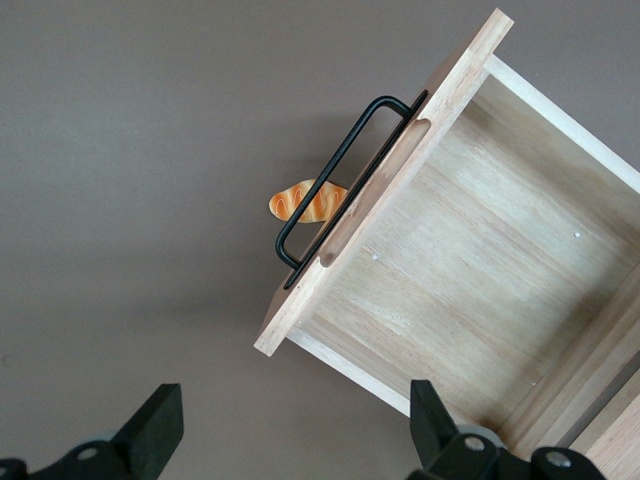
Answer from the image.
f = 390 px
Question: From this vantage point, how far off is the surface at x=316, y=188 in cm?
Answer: 35.0

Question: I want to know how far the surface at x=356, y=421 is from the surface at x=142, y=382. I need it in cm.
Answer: 36.7

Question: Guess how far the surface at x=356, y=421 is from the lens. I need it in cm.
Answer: 66.3

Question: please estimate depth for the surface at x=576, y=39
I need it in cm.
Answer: 55.9

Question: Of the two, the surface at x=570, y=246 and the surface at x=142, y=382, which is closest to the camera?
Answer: surface at x=570, y=246

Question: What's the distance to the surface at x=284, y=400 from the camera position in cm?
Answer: 65.5

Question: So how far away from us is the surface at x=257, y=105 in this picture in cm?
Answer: 57.0

